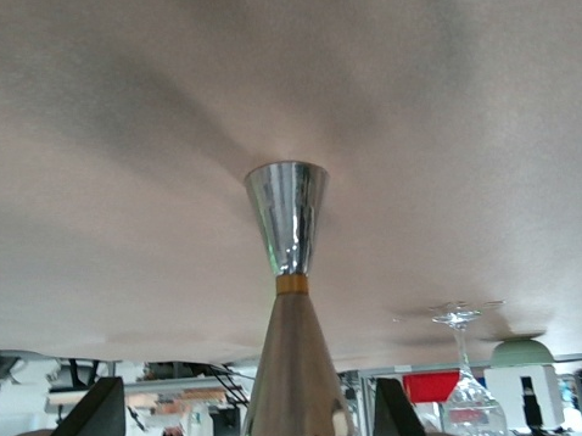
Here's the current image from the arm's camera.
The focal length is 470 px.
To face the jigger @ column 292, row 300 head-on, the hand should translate 0.6 inches to the right and 1.2 inches up.
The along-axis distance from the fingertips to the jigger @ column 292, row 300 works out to 1.5 inches.
